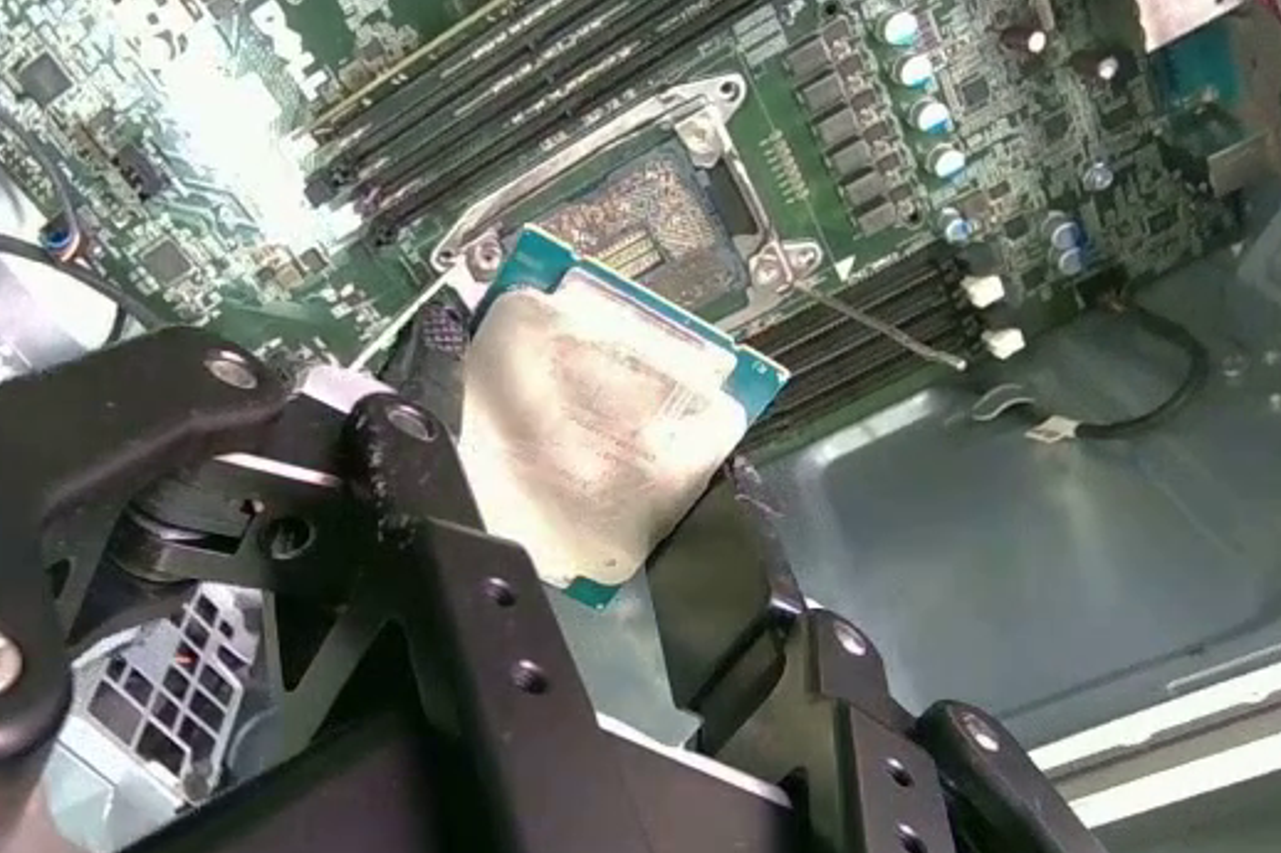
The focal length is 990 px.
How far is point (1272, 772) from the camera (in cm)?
17.8
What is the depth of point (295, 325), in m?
0.31
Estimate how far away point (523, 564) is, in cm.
9.2
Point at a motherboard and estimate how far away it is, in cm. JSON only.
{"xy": [310, 110], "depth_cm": 27.6}
